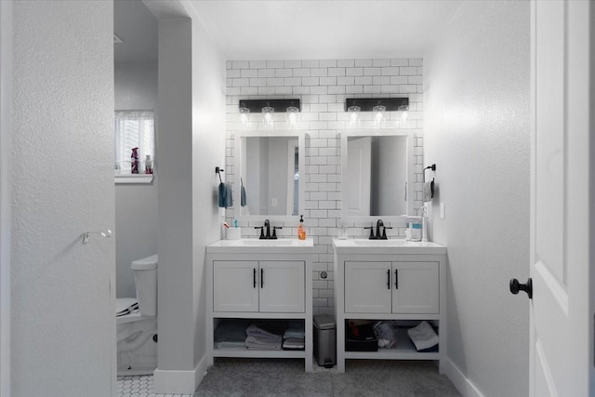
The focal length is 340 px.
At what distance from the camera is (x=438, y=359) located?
2607mm

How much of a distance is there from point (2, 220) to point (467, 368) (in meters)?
2.55

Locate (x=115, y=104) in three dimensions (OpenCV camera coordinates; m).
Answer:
(-1.80, -0.93, 3.39)

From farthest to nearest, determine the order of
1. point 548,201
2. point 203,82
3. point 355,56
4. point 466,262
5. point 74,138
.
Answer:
point 355,56
point 203,82
point 466,262
point 74,138
point 548,201

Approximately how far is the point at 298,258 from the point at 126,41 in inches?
92.9

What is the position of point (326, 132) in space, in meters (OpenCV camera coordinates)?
(0.28, -0.63, 3.30)

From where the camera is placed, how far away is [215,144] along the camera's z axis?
9.82ft

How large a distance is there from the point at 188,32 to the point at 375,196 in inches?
81.4

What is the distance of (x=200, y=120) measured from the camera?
8.50 ft

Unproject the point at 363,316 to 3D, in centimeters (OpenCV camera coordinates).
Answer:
(51, 91, 264)

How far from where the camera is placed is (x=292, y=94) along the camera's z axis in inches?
130

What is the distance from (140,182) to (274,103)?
1519 mm

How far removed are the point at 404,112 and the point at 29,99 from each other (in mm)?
2913

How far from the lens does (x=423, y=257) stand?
2.63 metres

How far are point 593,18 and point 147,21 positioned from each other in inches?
115

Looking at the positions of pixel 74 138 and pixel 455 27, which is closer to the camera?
pixel 74 138

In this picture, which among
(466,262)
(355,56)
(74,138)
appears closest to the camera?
(74,138)

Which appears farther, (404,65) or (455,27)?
(404,65)

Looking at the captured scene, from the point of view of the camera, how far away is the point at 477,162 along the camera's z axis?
82.0 inches

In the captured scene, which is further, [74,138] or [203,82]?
[203,82]

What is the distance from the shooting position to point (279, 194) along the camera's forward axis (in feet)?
10.8

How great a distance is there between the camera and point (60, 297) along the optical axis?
118 cm

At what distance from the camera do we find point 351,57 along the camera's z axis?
322 centimetres
